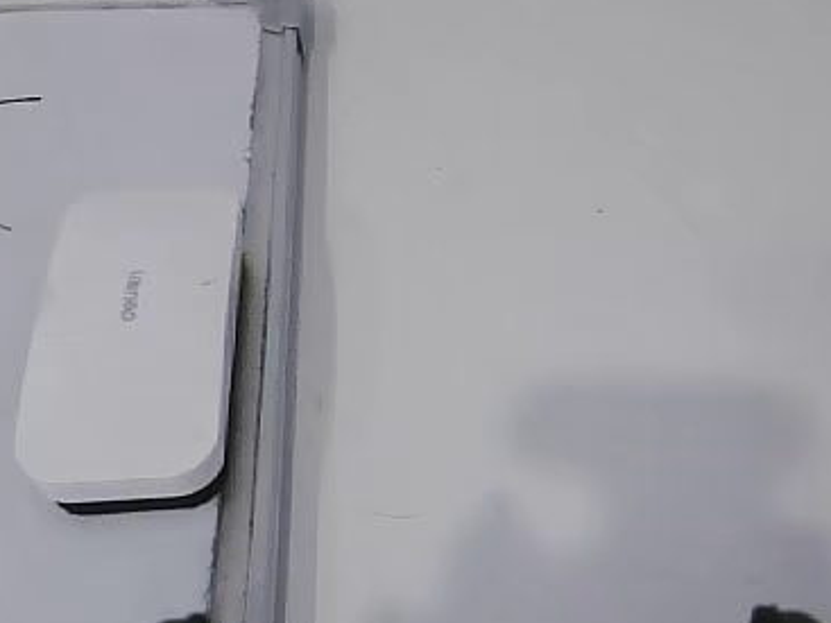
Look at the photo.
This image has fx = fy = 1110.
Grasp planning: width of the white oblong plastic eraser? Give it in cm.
6.4 cm wide.
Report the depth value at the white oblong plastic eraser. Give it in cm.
I'd estimate 35.1 cm.
